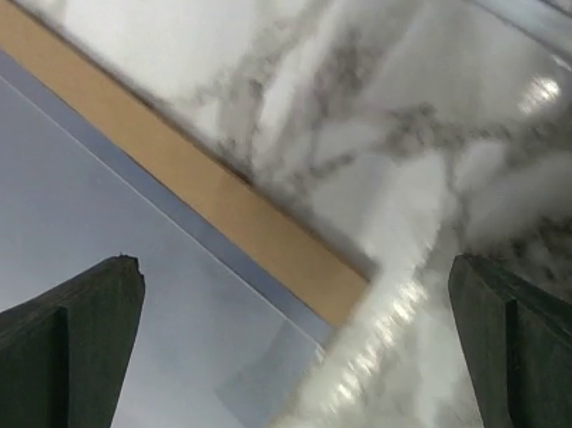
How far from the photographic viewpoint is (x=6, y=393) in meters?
0.089

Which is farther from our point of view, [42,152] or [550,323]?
[42,152]

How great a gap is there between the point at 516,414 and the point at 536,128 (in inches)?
2.77

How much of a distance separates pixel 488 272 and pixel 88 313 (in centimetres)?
8.7

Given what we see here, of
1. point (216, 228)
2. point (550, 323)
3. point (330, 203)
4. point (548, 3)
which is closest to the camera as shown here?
point (550, 323)

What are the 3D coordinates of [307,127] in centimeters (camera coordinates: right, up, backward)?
(0.7, 2.6, -16.5)

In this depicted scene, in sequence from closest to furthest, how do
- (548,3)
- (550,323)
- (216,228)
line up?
1. (550,323)
2. (548,3)
3. (216,228)

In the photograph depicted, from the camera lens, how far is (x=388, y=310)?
16.7 cm

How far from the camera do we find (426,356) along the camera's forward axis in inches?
6.49

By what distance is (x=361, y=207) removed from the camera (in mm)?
163

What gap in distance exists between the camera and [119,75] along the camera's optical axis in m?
0.194

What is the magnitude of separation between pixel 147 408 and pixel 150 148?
10.5cm

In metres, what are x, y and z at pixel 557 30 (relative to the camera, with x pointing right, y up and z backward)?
(0.066, 0.045, -0.129)

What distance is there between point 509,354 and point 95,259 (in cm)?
16.3

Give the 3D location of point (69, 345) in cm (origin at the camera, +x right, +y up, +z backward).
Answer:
(-4.1, -2.5, -10.9)

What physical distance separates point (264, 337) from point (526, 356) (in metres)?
0.105

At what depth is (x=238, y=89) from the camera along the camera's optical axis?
173 millimetres

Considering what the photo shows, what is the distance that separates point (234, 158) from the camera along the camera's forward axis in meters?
0.180

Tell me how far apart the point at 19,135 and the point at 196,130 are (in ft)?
0.284

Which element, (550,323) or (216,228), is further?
(216,228)

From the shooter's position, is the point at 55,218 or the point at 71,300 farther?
the point at 55,218

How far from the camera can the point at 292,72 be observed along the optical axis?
0.535 ft

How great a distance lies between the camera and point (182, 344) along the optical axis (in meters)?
0.207
